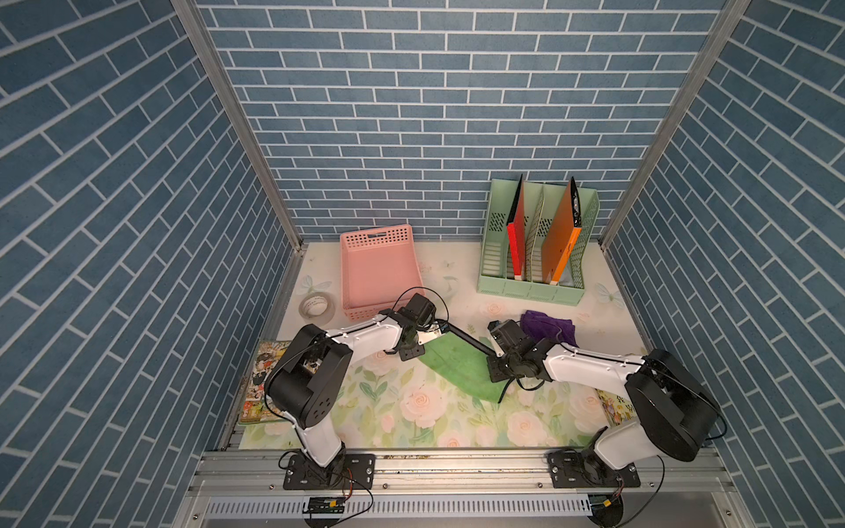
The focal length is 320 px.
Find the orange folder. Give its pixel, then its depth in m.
(562, 239), 0.864 m
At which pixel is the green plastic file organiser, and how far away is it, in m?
(539, 236), 1.179 m
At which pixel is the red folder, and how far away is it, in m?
(516, 218), 0.874 m
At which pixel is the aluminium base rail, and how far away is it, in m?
(468, 488), 0.736 m
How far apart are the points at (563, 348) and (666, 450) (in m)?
0.211
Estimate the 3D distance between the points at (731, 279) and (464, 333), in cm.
66.0
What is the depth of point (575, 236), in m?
0.847
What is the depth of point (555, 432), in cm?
81.1
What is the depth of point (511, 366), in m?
0.756
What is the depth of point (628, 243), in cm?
113.3
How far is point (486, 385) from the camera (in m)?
0.852
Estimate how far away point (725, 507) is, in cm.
71.9
